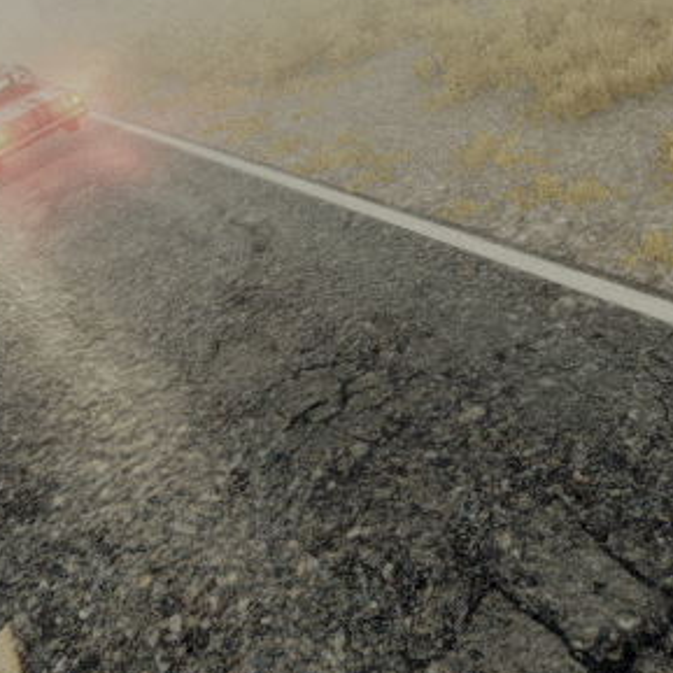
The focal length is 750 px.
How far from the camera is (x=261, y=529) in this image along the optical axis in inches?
157

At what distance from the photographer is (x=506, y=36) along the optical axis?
340 inches

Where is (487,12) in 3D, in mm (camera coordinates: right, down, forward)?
(2494, -5341, 11363)

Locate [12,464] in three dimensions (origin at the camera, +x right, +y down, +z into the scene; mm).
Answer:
(-2098, 774, 5397)

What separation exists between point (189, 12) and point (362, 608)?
66.7 feet

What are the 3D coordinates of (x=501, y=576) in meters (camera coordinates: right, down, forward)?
(0.70, 0.95, 3.24)

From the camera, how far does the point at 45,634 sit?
4065 millimetres

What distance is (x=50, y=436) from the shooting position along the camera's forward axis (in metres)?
5.49

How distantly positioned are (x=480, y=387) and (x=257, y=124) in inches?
279

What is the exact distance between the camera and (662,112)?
616 centimetres

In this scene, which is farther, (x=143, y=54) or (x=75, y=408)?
(x=143, y=54)

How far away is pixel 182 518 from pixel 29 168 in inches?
385

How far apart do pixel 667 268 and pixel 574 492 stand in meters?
1.89

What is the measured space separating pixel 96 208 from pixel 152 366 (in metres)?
4.35

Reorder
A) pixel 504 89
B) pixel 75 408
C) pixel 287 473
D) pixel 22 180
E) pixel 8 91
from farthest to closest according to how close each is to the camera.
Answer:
pixel 8 91, pixel 22 180, pixel 504 89, pixel 75 408, pixel 287 473

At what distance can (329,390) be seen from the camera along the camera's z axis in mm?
4671

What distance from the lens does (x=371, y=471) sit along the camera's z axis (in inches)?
158

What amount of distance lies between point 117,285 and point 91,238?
1598mm

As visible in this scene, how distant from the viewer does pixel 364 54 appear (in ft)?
36.8

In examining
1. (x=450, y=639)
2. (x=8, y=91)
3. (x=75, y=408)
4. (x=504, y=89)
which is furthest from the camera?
(x=8, y=91)

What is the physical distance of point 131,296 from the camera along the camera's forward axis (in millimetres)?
6825

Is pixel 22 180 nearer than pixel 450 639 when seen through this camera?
No

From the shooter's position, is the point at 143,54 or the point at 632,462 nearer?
the point at 632,462
